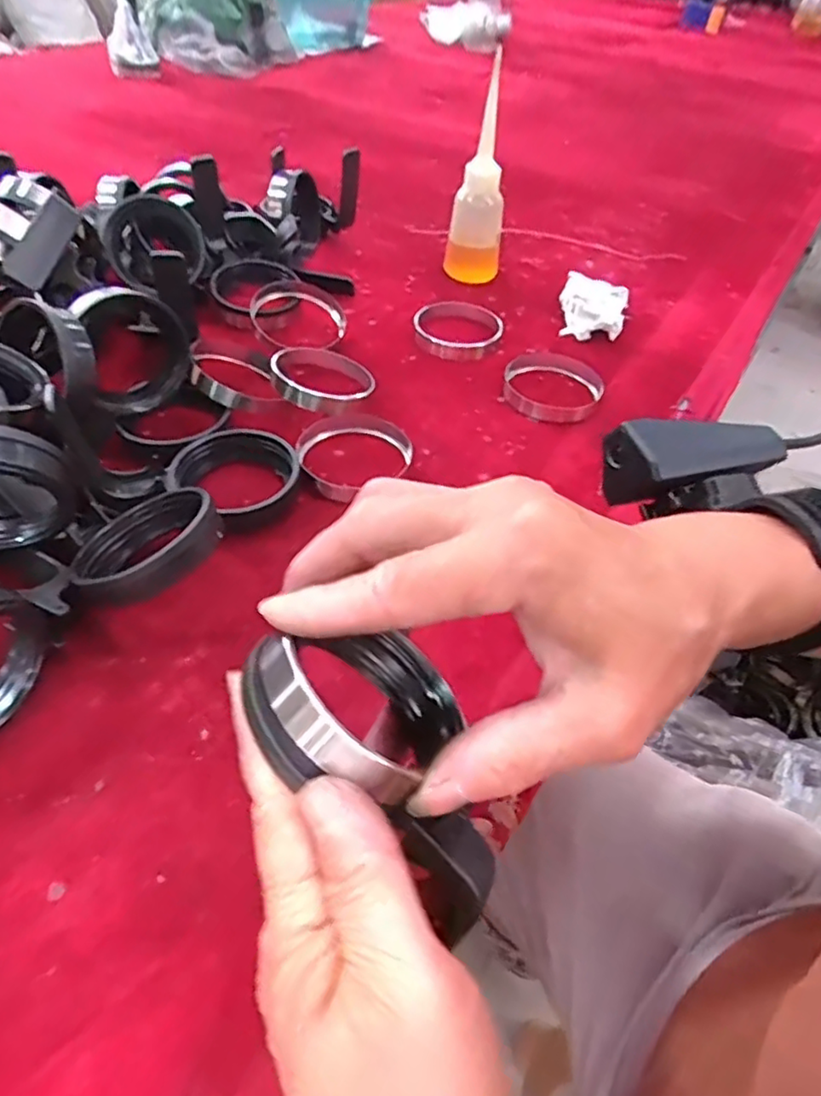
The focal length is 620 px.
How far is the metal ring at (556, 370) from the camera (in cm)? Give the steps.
Endpoints: (502, 388), (604, 388)
Physical span ≈ 7.6 cm
Span in pixels = 604 - 502 = 102 px
Depth = focal length * physical span / span in pixels = 620 * 7.6 / 102 = 46.2 cm
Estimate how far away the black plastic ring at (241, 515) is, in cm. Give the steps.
Endpoints: (166, 479), (300, 479)
Physical span ≈ 7.9 cm
Span in pixels = 300 - 166 = 134 px
Depth = focal length * physical span / span in pixels = 620 * 7.9 / 134 = 36.6 cm
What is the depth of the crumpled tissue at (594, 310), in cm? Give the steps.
Endpoints: (558, 302), (629, 302)
Physical span ≈ 6.2 cm
Span in pixels = 629 - 558 = 71 px
Depth = focal length * physical span / span in pixels = 620 * 6.2 / 71 = 54.1 cm
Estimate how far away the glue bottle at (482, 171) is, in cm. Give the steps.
Endpoints: (497, 47), (473, 284)
Physical span ≈ 21.6 cm
Span in pixels = sqrt((497 - 473)^2 + (284 - 47)^2) = 238 px
Depth = focal length * physical span / span in pixels = 620 * 21.6 / 238 = 56.3 cm
